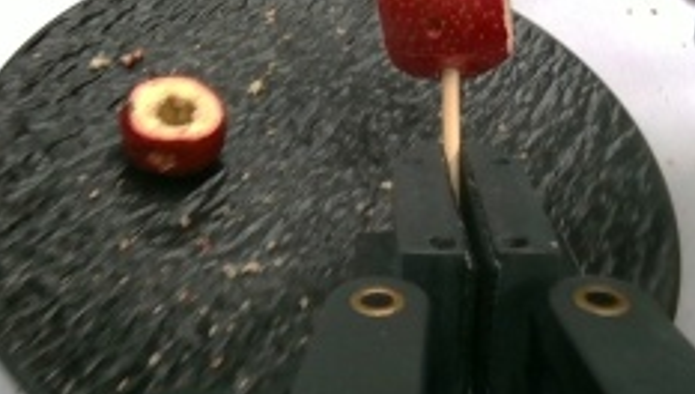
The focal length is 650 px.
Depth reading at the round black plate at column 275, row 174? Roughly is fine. I'd estimate 0.20m.
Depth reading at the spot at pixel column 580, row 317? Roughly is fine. I'd estimate 0.07m.
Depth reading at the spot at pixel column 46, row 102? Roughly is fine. I'd estimate 0.19m.
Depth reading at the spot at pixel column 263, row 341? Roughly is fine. I'd estimate 0.16m.
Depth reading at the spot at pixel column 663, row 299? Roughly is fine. I'd estimate 0.18m.
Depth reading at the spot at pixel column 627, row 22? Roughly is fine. I'd estimate 0.31m.
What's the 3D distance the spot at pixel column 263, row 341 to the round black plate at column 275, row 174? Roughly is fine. That's roughly 0.06m.
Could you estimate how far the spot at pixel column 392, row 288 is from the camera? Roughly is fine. It's about 0.07m away.
